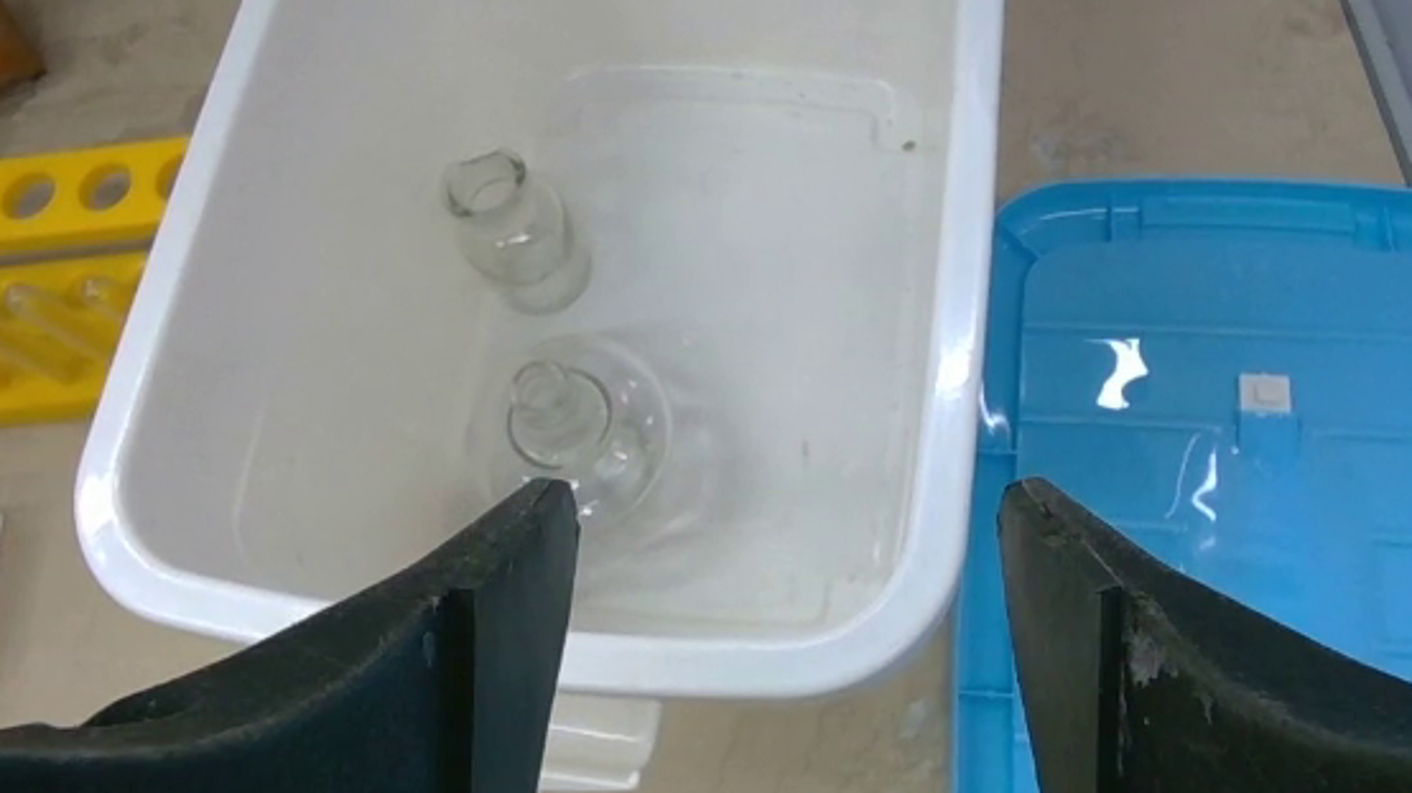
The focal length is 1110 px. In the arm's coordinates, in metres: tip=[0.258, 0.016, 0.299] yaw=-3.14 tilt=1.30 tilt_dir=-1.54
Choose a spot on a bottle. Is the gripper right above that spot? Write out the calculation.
Bottle: at (526, 251)
Spot straight below the gripper: (841, 644)
Error right in the picture ~ -0.132 m
Error up in the picture ~ 0.179 m
Picture right, in the arm's axes = (cos(yaw), sin(yaw)) = (cos(-3.14), sin(-3.14)) = (-1.000, -0.002)
Picture up, in the arm's axes = (-sin(yaw), cos(yaw)) = (0.002, -1.000)
Move = error right * picture right + error up * picture up = -0.132 * (-1.000, -0.002) + 0.179 * (0.002, -1.000) = (0.132, -0.179) m
New position = tip + move = (0.258, 0.016) + (0.132, -0.179) = (0.390, -0.163) m
Length of the move = sqrt(0.132**2 + (-0.179)**2) = 0.222 m
Lined up (within 0.02 m)? 0.222 >= 0.02, so no
